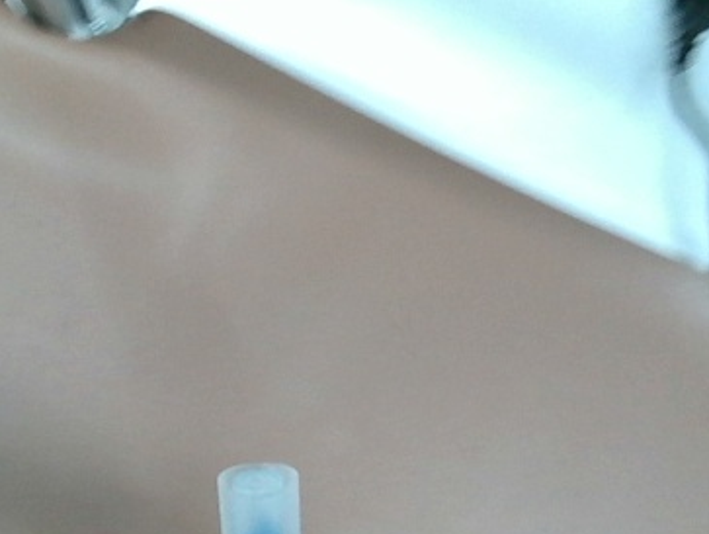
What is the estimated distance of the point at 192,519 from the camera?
41.0 centimetres

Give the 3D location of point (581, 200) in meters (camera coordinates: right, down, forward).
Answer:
(0.145, -0.041, 0.498)

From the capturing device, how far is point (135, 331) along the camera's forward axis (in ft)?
1.455

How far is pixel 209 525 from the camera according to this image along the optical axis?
0.409 m

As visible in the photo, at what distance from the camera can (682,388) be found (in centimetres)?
45.0

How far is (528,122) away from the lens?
1.689 ft

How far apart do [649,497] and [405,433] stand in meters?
0.144

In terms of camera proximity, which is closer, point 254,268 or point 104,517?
point 104,517

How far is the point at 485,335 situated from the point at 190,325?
176 mm

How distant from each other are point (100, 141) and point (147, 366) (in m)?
0.149

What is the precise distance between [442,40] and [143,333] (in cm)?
28.0

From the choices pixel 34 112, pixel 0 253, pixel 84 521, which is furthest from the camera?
pixel 34 112

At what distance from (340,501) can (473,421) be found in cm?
9.0

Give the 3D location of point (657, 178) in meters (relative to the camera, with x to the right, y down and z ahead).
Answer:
(0.195, -0.056, 0.506)

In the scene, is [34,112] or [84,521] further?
[34,112]

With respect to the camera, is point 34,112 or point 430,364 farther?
point 34,112

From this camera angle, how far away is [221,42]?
1.660ft

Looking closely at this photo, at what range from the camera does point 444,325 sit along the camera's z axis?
1.492 feet

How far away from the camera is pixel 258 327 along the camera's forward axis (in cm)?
44.8

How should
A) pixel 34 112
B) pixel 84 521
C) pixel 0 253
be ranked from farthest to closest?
pixel 34 112 > pixel 0 253 > pixel 84 521

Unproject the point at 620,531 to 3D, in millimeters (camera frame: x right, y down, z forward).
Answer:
(150, 149, 420)

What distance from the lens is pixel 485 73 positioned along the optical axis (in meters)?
0.526

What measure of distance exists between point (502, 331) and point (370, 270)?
0.287 ft
